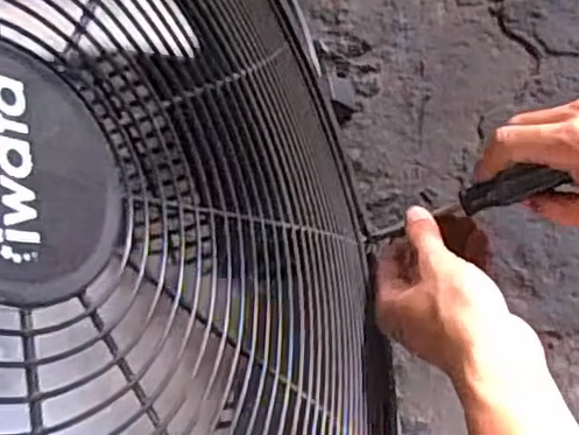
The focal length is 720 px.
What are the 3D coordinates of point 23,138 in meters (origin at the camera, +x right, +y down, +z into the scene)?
(-0.077, -0.024, 0.246)

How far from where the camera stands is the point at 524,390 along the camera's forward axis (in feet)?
1.13

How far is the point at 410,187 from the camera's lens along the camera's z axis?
1.946 feet

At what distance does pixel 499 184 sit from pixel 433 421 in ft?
0.74

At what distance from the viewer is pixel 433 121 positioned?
60.1cm

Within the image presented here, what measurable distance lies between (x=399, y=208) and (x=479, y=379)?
26.2 centimetres

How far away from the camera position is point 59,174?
254mm

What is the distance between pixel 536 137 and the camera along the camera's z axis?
388 millimetres

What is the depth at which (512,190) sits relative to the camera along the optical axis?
0.42 metres

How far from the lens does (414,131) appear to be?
1.982 feet

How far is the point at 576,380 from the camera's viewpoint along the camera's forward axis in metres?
0.53

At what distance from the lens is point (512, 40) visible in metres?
0.59

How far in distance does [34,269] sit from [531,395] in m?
0.23

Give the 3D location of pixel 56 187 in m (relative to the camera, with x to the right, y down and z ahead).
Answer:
(-0.069, -0.010, 0.251)

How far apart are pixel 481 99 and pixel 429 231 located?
0.22 metres

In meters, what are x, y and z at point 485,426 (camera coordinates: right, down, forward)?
(0.093, 0.100, 0.334)
